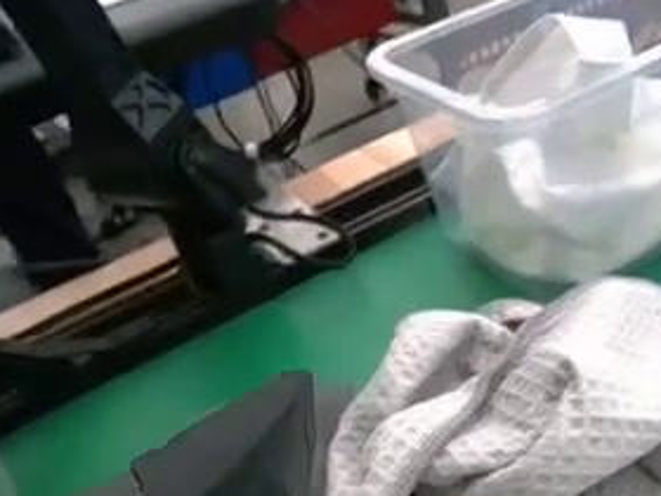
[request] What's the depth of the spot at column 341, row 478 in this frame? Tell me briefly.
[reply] Looks like 31.6 cm.
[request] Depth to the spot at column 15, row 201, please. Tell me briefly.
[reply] Around 86.1 cm.
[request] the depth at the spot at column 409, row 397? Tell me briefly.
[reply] Somewhere near 32.0 cm.
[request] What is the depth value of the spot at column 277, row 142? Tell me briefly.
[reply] Looks like 149.2 cm.
